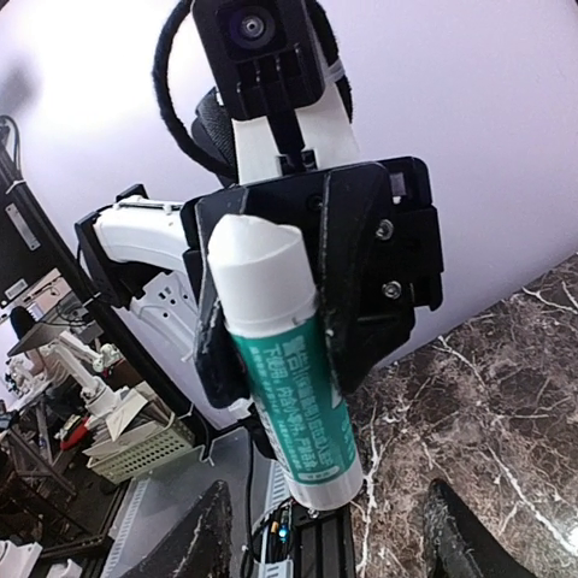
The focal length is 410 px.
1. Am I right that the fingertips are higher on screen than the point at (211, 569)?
Yes.
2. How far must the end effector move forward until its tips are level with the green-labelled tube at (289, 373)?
The green-labelled tube at (289, 373): 10 mm.
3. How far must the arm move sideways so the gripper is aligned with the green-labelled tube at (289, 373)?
My estimate is 8 mm to the left.
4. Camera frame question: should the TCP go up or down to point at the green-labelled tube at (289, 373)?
It has to go up to point at the green-labelled tube at (289, 373).
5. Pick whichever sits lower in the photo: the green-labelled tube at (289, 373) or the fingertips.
The fingertips are lower in the photo.
